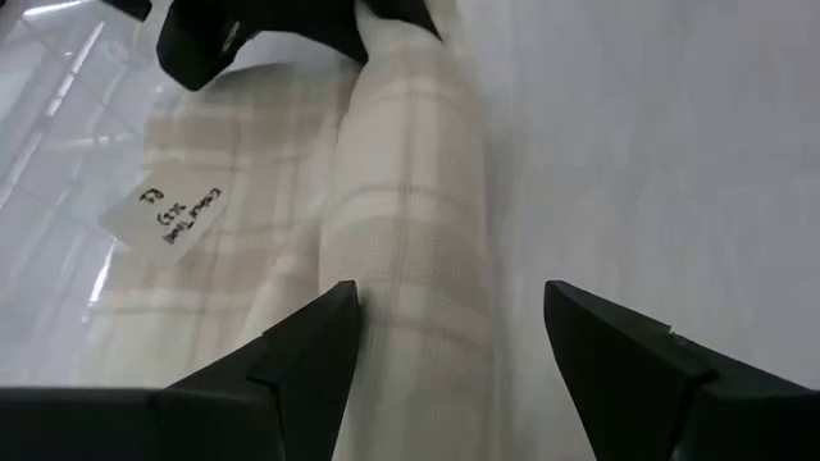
Input: If I poke the left side of the small written tag located at <173, 214>, as seen in the image, does it move closer to the roll located at <417, 256>?
Output: yes
Input: If the roll located at <417, 256> and the small written tag located at <173, 214> were slid sideways until both sat on one line of sight from the camera, which would be hidden behind the other, the small written tag located at <173, 214> or the roll located at <417, 256>?
Output: the small written tag
Input: After mirroring the image left-to-right, is the small written tag located at <173, 214> on the right or left side?
Output: right
